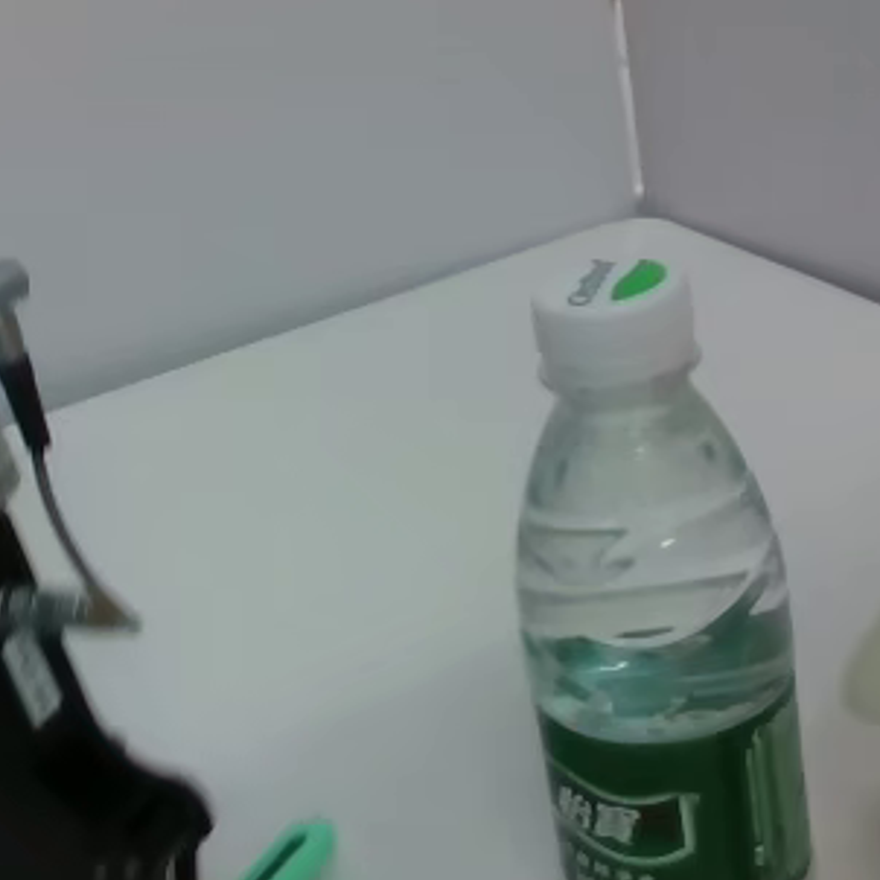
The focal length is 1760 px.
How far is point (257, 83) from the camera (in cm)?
82.2
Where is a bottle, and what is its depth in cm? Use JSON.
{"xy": [654, 569], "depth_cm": 36.7}
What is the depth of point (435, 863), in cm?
48.8
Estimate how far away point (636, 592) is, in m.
0.369
